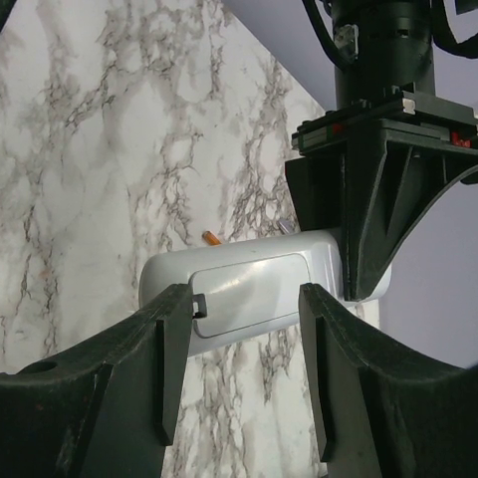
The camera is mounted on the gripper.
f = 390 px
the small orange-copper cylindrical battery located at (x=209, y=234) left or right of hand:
left
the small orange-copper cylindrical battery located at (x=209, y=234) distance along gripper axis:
21.8 cm
